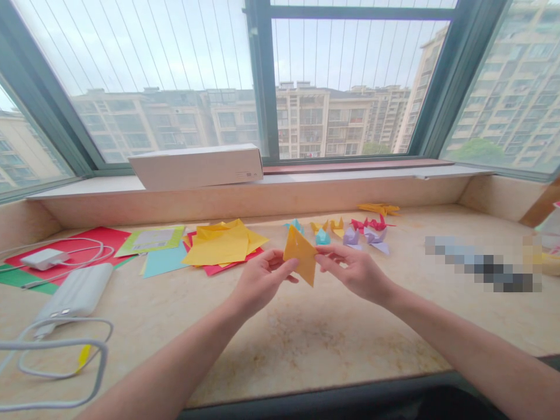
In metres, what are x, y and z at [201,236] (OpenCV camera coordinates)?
(-0.220, 0.099, 0.522)

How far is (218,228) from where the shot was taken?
1.826 feet

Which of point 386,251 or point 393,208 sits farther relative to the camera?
point 393,208

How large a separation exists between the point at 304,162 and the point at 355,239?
532mm

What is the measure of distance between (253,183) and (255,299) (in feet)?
1.464

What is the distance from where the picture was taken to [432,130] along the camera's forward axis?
2.672 feet

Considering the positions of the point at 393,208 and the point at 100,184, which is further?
the point at 100,184

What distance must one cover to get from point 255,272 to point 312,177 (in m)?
0.479

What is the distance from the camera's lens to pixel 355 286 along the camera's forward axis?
26.1 centimetres

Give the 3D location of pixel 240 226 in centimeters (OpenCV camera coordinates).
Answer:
(-12.0, 6.6, 57.0)

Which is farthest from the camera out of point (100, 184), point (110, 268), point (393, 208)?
point (100, 184)

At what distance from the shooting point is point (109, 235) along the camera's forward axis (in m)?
0.603

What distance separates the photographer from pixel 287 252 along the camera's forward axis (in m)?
0.305

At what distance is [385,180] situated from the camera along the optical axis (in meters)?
0.642

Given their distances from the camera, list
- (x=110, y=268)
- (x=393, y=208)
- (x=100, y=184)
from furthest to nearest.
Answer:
(x=100, y=184) > (x=393, y=208) > (x=110, y=268)

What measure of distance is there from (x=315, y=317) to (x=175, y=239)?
1.478 feet

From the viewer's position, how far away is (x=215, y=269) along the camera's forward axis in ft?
1.364

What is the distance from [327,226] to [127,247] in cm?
56.6

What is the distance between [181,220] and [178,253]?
0.232 m

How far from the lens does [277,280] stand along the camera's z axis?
27.0 cm

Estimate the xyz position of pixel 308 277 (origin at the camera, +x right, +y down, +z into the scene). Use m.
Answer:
(0.047, 0.148, 0.308)

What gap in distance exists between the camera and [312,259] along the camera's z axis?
1.002 feet
